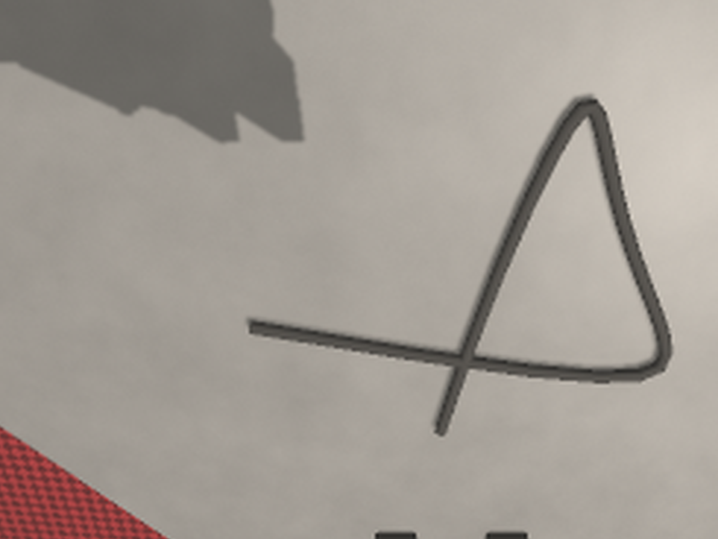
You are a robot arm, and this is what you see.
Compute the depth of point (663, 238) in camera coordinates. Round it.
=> It's roughly 12 in from the lens.
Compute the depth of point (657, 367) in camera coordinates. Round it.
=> It's roughly 12 in from the lens.
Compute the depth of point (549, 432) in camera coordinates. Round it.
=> It's roughly 14 in from the lens.
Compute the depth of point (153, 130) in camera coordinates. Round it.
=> It's roughly 12 in from the lens.
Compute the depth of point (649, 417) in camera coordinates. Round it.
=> It's roughly 13 in from the lens.
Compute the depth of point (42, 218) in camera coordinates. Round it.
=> It's roughly 13 in from the lens.
